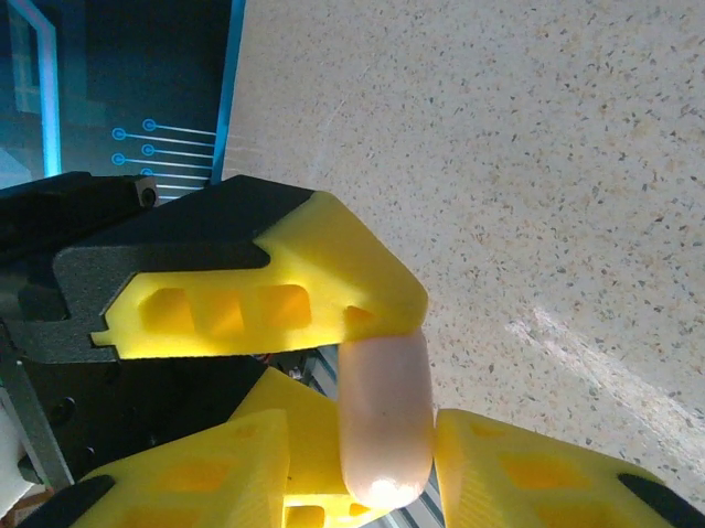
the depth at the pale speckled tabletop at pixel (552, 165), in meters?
From the lens, the pale speckled tabletop at pixel (552, 165) is about 0.219 meters away.
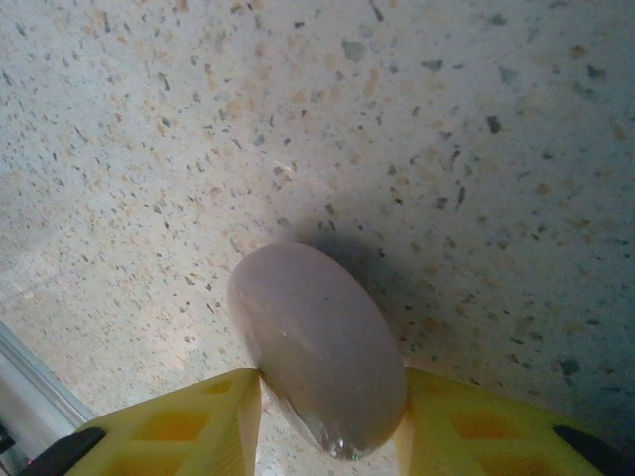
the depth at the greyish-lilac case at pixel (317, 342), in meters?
From the lens, the greyish-lilac case at pixel (317, 342) is about 0.067 meters away.
